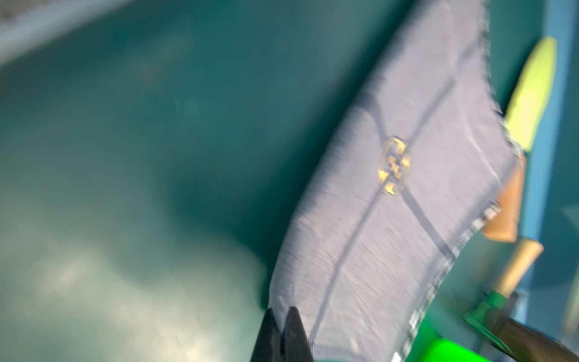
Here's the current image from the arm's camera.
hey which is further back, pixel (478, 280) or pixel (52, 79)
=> pixel (478, 280)
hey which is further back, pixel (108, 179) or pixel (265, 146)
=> pixel (265, 146)
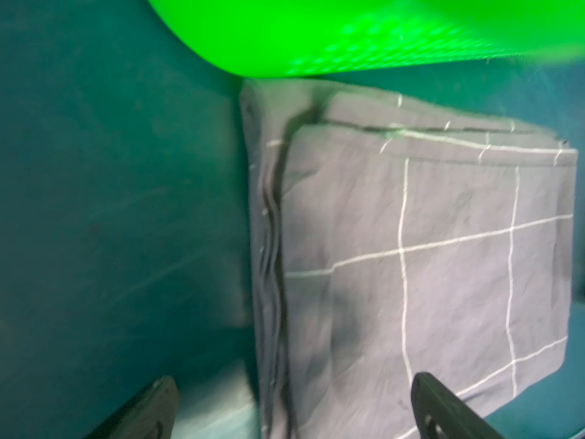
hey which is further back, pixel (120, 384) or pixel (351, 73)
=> pixel (351, 73)
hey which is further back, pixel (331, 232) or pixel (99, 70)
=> pixel (331, 232)
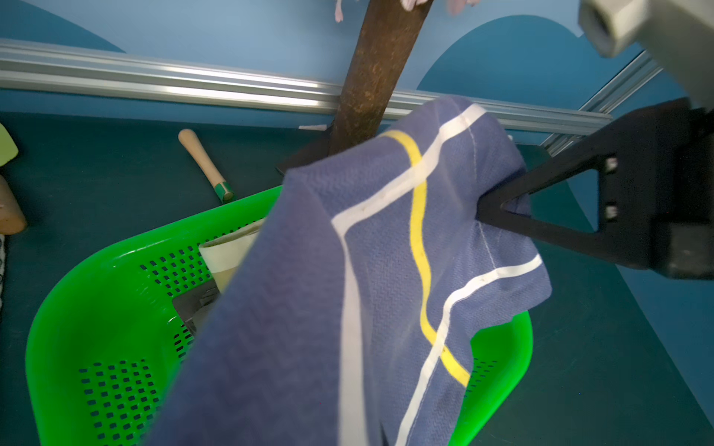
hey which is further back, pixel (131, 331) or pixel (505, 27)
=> pixel (505, 27)
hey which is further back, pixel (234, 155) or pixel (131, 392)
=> pixel (234, 155)
